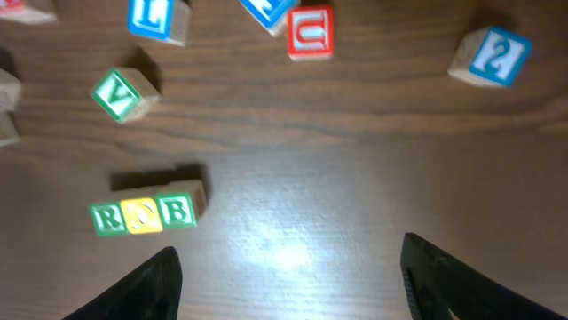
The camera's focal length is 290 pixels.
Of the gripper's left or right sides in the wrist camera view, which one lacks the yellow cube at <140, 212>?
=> Right
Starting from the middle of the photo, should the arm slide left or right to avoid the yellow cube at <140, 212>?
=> Right
